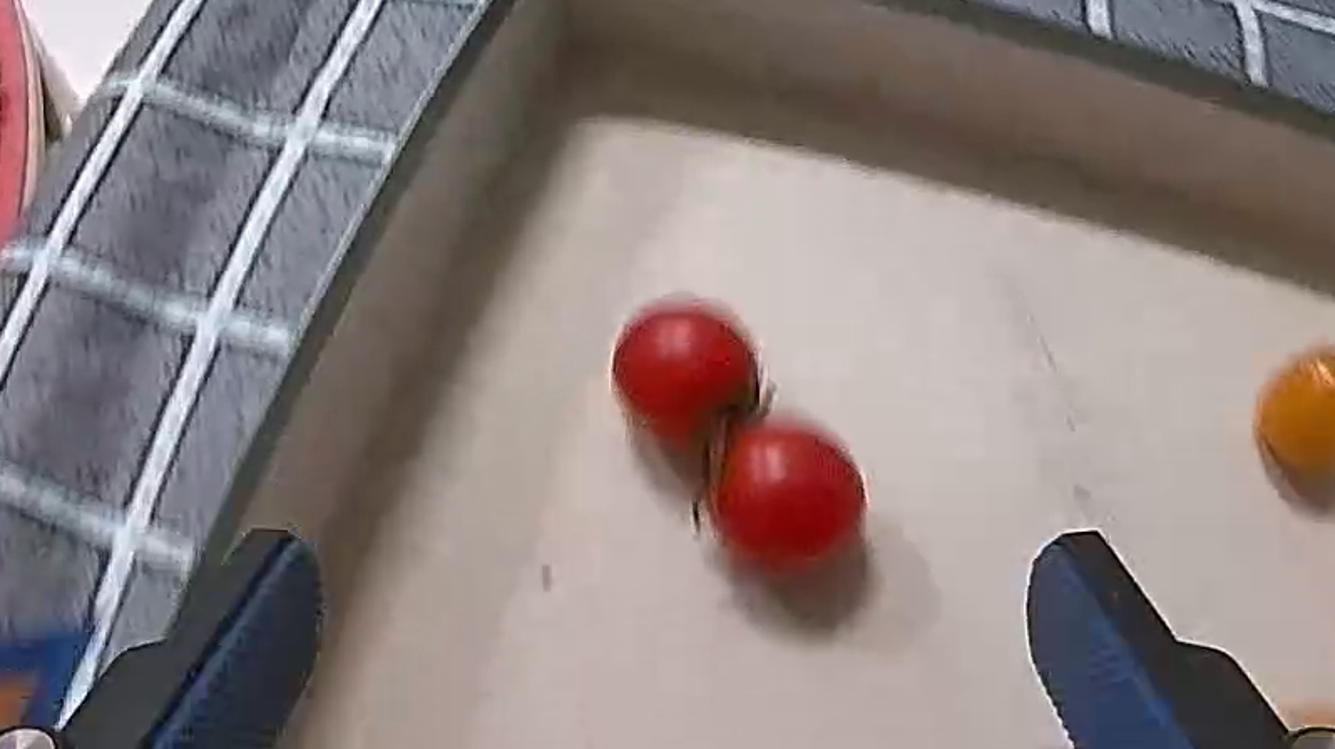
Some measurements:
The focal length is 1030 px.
With x growing to the right, is centre_x minus the shallow white tray @ [1029, 263]'s x greater than zero? Answer: no
Would the centre of the photo get closer to the shallow white tray @ [1029, 263] if the shallow white tray @ [1029, 263] were nudged slightly rightward? Answer: no
